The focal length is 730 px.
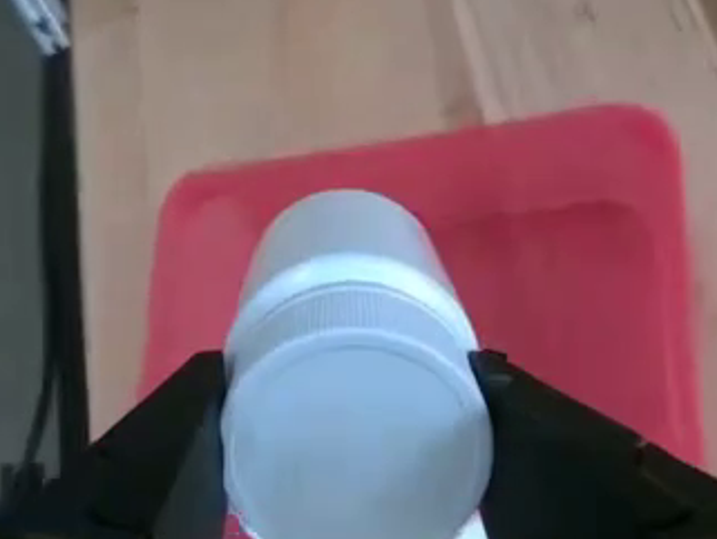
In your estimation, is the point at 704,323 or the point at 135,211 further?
the point at 135,211

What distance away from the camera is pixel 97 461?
69 mm

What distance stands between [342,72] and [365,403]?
28.0 centimetres

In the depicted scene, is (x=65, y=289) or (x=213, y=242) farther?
(x=65, y=289)

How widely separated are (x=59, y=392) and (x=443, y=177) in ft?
0.751

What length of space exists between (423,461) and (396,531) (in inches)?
0.42

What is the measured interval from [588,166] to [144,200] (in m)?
0.233

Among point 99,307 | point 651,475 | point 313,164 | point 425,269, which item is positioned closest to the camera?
point 651,475

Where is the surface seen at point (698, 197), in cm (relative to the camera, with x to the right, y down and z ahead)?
(12.0, -2.6, 27.0)

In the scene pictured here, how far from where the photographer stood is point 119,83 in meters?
0.410

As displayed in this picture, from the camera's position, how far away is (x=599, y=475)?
72mm

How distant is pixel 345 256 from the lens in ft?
0.339

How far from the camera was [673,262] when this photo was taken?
0.260 m

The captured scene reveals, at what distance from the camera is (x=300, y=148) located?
13.60 inches

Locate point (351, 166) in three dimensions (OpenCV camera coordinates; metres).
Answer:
(-0.003, -0.037, 0.259)

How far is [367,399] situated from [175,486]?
0.029m

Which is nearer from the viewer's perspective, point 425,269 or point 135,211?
point 425,269

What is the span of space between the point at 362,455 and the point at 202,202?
21.3cm

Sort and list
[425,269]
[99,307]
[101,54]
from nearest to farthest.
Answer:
1. [425,269]
2. [99,307]
3. [101,54]

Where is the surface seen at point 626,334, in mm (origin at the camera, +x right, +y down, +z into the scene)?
(95, 23, 269)

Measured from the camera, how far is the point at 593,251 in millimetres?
280

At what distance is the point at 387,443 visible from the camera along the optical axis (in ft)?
0.298

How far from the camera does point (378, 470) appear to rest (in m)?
0.092
